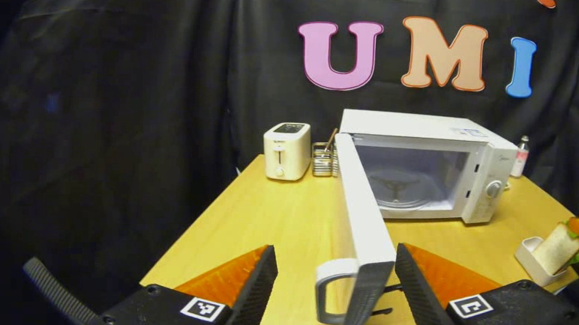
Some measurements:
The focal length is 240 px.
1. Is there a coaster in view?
no
